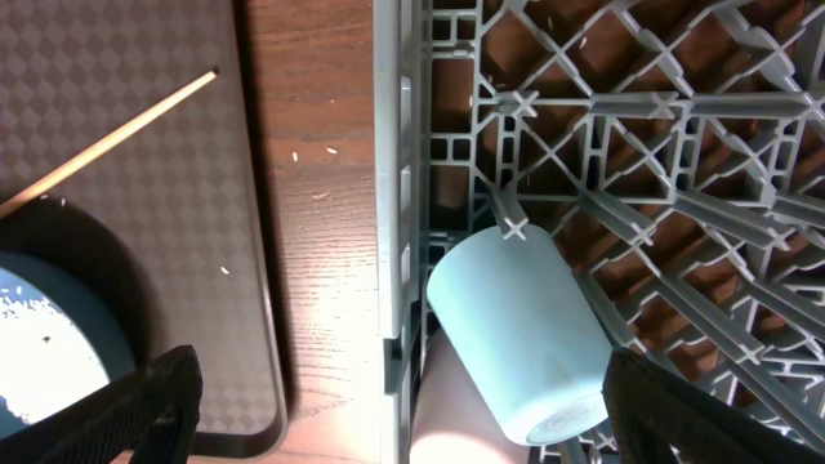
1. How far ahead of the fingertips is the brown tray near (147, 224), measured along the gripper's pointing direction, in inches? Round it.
Looks like 8 in.
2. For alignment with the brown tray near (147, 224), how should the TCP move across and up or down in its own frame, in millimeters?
Go 193 mm left and 52 mm down.
